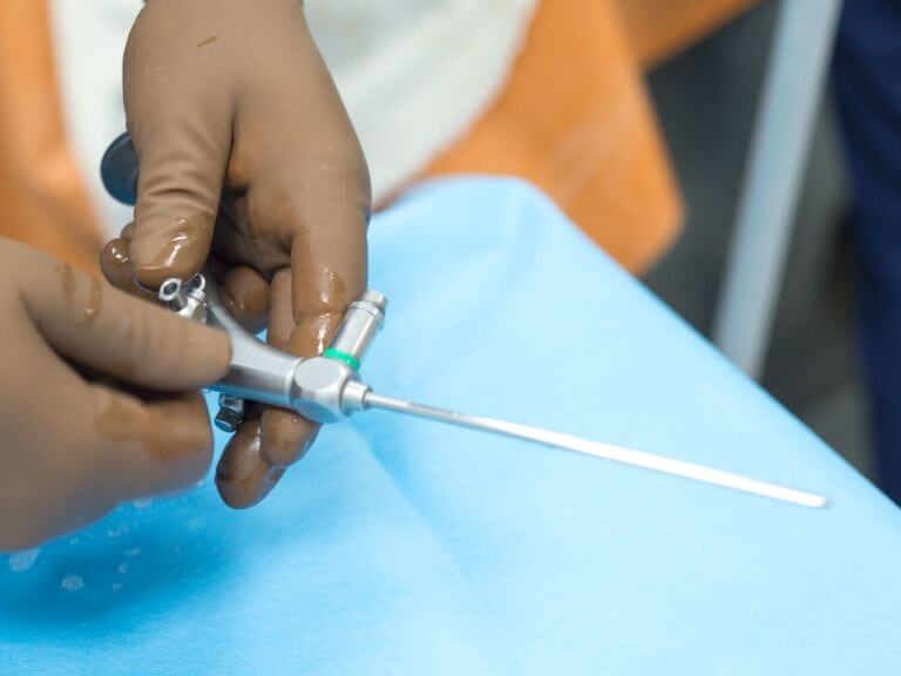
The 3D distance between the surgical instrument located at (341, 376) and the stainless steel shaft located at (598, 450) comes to 8 centimetres.
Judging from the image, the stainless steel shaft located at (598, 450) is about 14 centimetres long.
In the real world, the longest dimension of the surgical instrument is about 25 centimetres.
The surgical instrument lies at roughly 48 centimetres from the camera.
